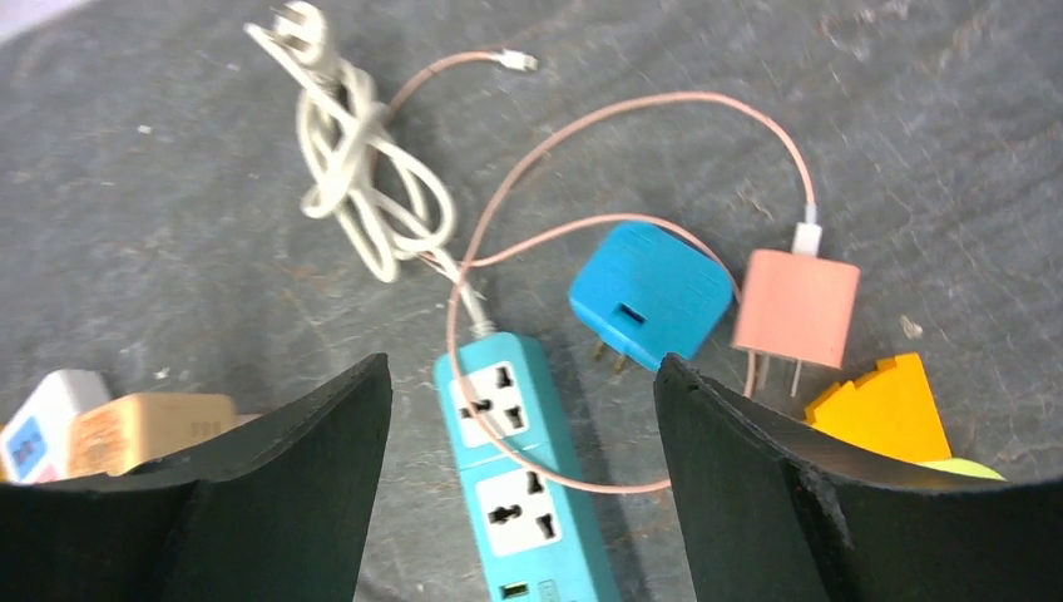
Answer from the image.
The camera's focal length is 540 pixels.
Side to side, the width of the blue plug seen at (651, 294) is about 6.4 cm.
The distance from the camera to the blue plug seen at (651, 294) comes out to 24.8 cm.
